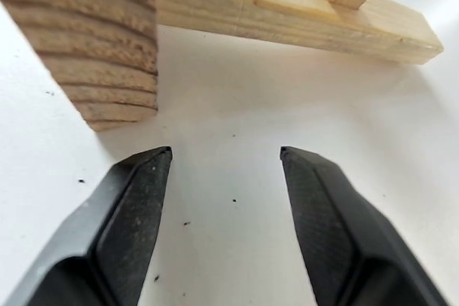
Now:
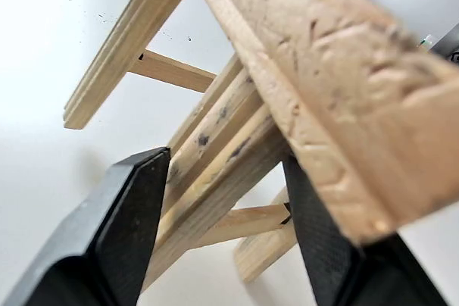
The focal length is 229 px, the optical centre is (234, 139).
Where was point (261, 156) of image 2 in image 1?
moved
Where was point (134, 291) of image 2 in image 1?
on the gripper
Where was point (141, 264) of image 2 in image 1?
on the gripper
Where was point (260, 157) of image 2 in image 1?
moved
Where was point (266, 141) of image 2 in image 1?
moved
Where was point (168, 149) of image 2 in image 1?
on the gripper
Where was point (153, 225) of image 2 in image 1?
on the gripper
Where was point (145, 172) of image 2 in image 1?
on the gripper
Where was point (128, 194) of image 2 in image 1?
on the gripper
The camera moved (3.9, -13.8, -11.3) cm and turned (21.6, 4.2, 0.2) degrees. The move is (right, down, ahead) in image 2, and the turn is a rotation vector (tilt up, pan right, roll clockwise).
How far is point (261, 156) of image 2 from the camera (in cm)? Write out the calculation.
In image 1: it moved, so can't triangulate
Depth by eye ~ 8.4 cm
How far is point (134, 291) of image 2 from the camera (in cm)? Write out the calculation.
In image 1: it moves with the camera, so can't triangulate
Depth by eye ~ 6.9 cm
